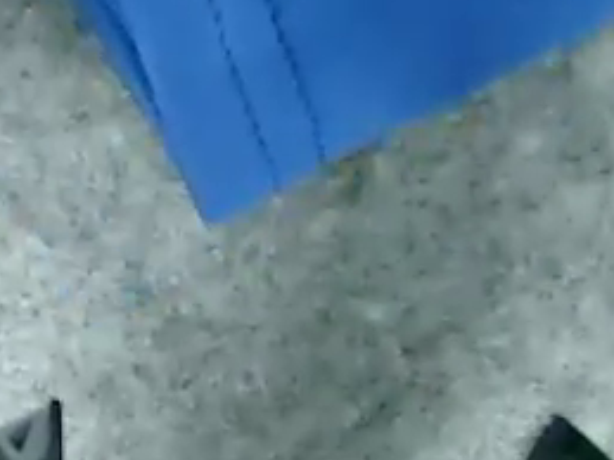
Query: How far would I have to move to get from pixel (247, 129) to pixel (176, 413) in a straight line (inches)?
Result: ~2.2 in
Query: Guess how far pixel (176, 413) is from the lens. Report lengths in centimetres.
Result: ~17.5 cm
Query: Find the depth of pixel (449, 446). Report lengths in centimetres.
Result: ~19.9 cm
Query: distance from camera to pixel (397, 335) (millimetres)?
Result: ~180 mm
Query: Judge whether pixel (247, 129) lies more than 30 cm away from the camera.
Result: no
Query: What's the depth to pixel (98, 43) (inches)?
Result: ~5.3 in
